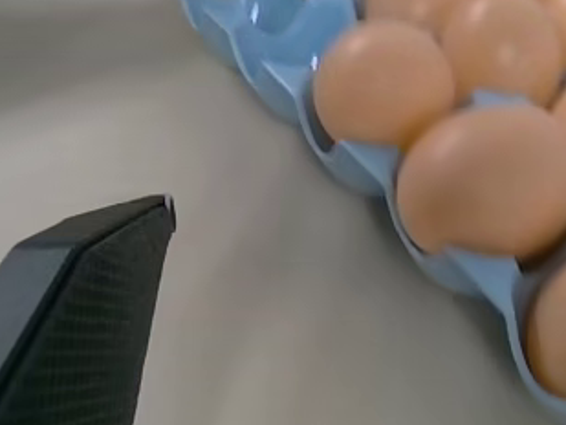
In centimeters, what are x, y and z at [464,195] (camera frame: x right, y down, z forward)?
(4.4, -0.4, 17.3)

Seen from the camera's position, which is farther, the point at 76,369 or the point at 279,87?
the point at 279,87

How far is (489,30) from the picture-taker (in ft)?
0.73

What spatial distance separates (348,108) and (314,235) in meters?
0.04

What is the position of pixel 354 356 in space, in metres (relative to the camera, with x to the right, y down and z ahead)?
(0.019, 0.036, 0.187)

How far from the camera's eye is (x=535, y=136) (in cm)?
17.7

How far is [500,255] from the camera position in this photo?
17.4 cm

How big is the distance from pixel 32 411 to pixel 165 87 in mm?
225

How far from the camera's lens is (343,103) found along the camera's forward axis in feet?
0.67

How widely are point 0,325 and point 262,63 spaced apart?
6.80 inches

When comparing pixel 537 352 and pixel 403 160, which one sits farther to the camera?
pixel 403 160

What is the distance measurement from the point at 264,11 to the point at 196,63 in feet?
0.11

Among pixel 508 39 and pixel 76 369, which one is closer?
pixel 76 369

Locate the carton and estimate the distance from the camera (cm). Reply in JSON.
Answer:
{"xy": [251, 39], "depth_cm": 25.5}

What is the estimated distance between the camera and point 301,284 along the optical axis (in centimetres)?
20.6

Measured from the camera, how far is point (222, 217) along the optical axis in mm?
227

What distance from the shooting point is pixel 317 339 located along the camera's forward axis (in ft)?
0.62

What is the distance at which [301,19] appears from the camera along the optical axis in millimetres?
266
